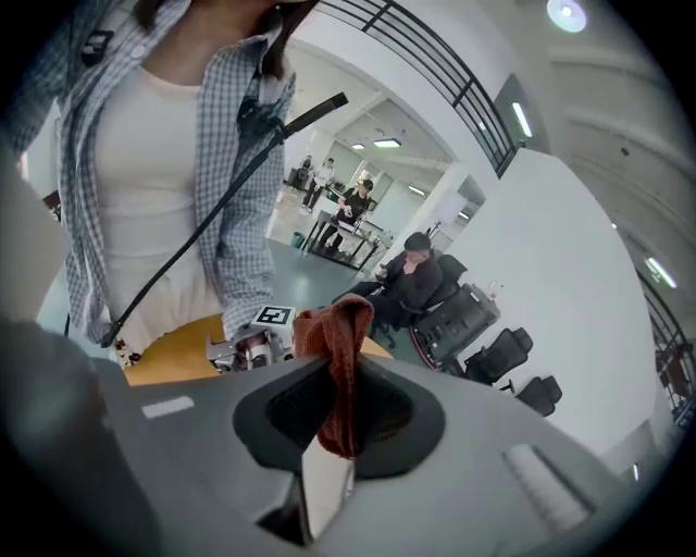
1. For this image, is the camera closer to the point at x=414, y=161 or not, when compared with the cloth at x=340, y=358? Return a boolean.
False
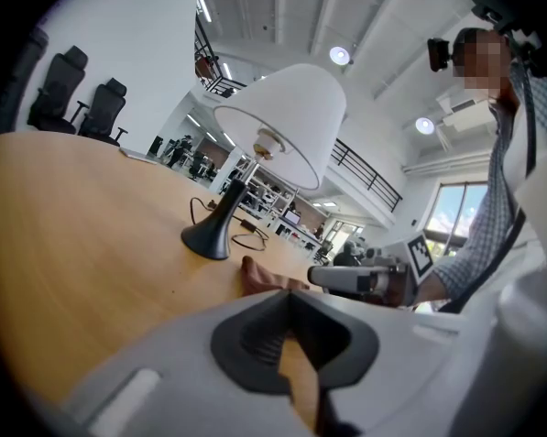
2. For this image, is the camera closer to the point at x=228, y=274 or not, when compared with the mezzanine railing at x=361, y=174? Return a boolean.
True
